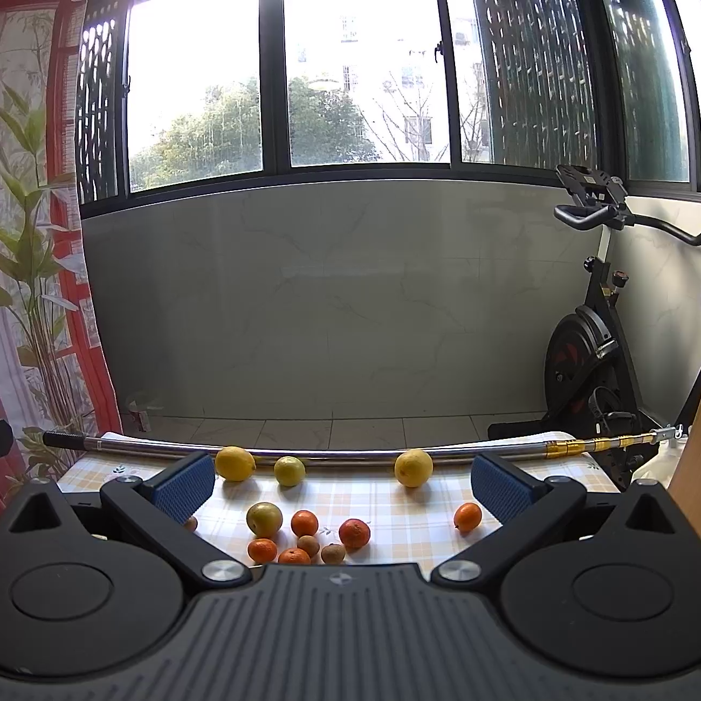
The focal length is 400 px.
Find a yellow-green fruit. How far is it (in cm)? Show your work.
Pixel: (413, 466)
Edges: (394, 468), (432, 468)
Size in the image = 432 - 394 = 38 px
Real size ≈ 5.4 cm
Depth = focal length * real size / size in the image = 400 * 5.4 / 38 = 56.8 cm
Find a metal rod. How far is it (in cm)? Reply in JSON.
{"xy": [117, 446], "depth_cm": 65.7}
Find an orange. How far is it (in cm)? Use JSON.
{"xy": [467, 517], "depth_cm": 46.3}
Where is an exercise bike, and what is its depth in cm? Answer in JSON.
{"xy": [575, 395], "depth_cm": 120.1}
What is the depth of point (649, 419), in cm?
82.0
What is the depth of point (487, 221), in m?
1.400
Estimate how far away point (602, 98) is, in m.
1.242
